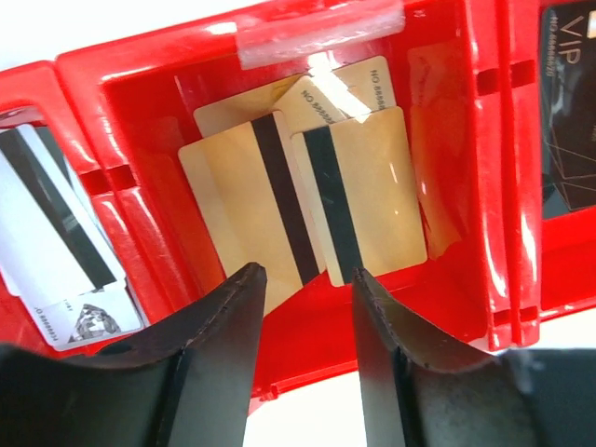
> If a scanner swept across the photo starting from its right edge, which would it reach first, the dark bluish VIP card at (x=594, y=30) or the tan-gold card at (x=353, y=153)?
the dark bluish VIP card
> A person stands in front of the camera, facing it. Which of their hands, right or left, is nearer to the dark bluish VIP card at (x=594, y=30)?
left
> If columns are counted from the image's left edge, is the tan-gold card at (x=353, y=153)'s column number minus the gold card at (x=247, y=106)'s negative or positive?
positive
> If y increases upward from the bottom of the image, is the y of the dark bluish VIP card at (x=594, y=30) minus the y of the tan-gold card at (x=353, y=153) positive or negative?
positive
